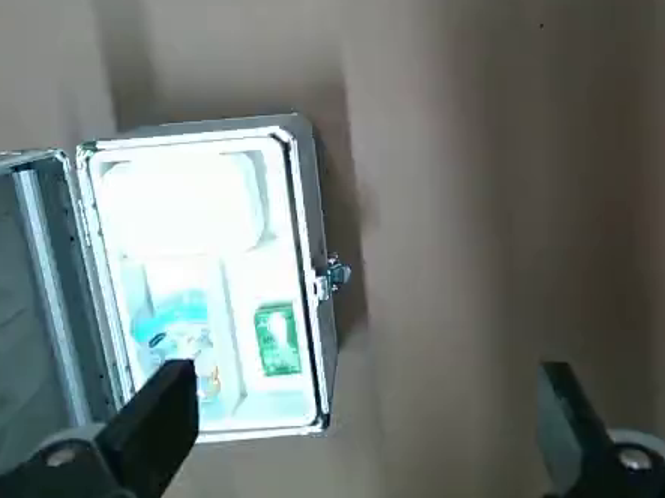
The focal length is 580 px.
<question>How far are the gripper fingertips from the silver case at (206, 264)?</question>
<answer>351 millimetres.</answer>
